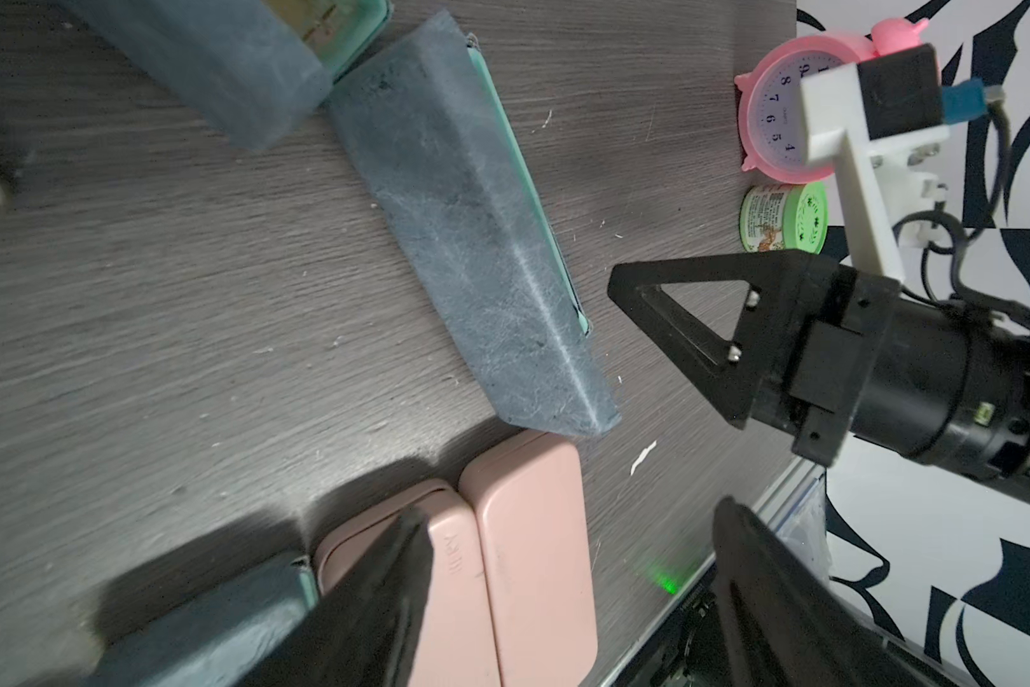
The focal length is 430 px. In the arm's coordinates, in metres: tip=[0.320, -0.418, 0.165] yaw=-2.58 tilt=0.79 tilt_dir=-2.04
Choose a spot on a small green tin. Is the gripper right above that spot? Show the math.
Small green tin: pixel (786, 217)
Going straight down, the gripper lands at: (368, 385)
Gap right in the picture ≈ 0.328 m
Gap up in the picture ≈ 0.086 m
Picture right, in the arm's axes = (cos(yaw), sin(yaw)) = (cos(-2.58), sin(-2.58)) = (-0.846, -0.533)
Picture up, in the arm's axes = (-sin(yaw), cos(yaw)) = (0.533, -0.846)
Move = gap right * picture right + gap up * picture up = 0.328 * (-0.846, -0.533) + 0.086 * (0.533, -0.846) = (-0.232, -0.248) m
Goal = tip + move = (0.320, -0.418) + (-0.232, -0.248) = (0.088, -0.666) m
Distance to move = sqrt((-0.232)^2 + (-0.248)^2) = 0.340 m
Lined up (within 0.02 m)? 0.340 >= 0.02, so no
